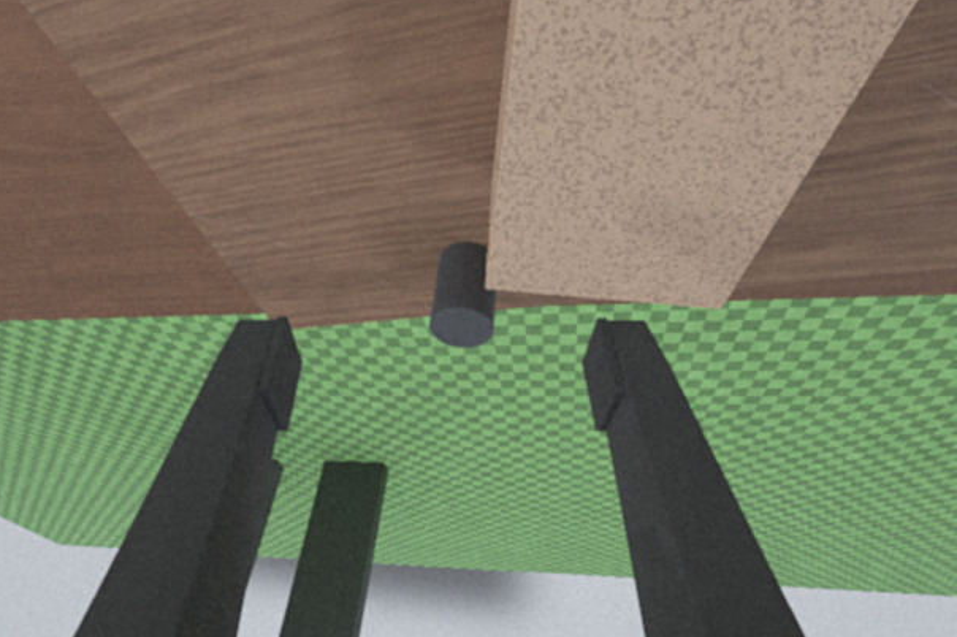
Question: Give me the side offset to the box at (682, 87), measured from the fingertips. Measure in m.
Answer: My estimate is 0.071 m right.

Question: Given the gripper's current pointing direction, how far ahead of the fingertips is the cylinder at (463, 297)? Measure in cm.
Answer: That'd be 13.0 cm.

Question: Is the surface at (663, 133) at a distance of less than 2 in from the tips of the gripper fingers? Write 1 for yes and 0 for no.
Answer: 0

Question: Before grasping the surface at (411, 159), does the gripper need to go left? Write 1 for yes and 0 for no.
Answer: 1

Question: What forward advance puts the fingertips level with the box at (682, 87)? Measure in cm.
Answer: 8.3 cm.

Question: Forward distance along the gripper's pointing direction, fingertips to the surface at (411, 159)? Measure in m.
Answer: 0.179 m along the approach axis.

